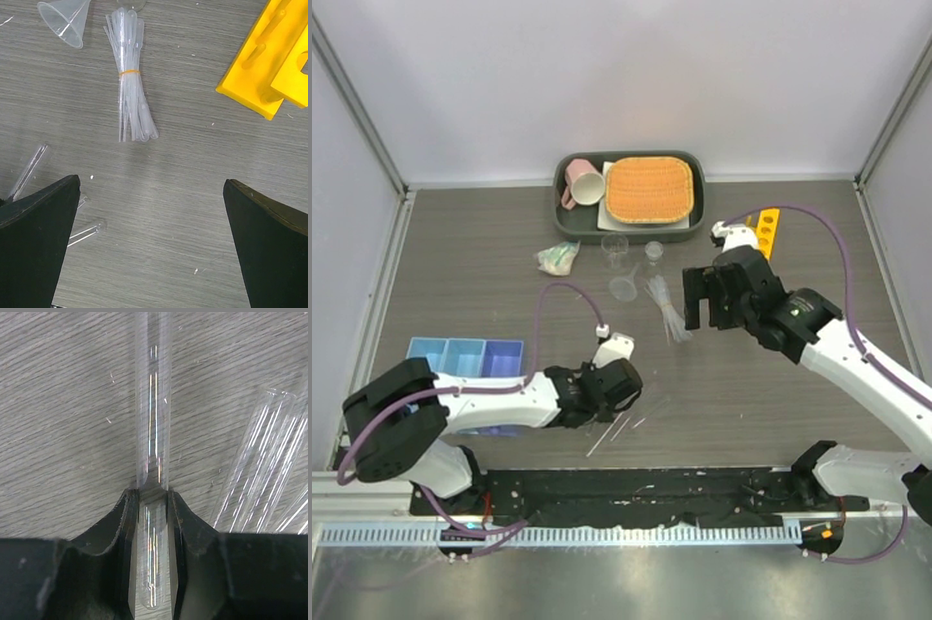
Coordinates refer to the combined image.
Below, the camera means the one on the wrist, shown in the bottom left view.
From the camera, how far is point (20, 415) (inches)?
I'd estimate 5.7 inches.
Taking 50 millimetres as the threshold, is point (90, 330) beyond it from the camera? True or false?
True.
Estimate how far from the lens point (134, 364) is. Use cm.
Roughly 13.3 centimetres.
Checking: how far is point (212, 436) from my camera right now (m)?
Looks like 0.141 metres.
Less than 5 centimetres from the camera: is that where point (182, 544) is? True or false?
False.
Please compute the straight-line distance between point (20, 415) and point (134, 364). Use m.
It's about 0.071 metres.
